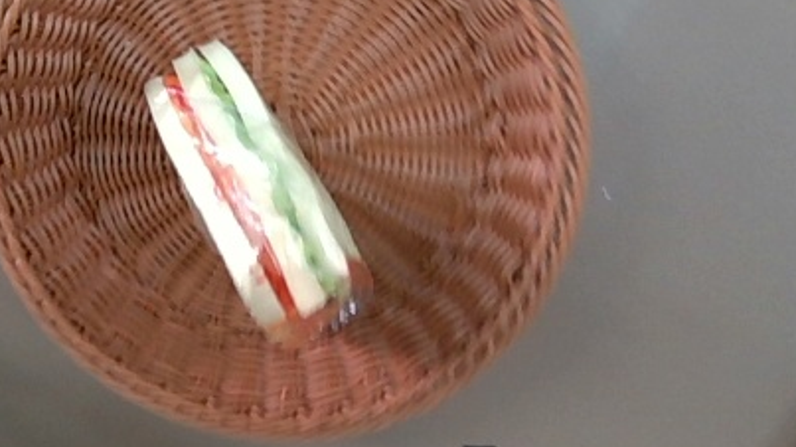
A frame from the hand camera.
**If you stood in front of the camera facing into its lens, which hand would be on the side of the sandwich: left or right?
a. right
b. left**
a. right

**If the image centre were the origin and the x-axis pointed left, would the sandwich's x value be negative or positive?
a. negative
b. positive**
b. positive

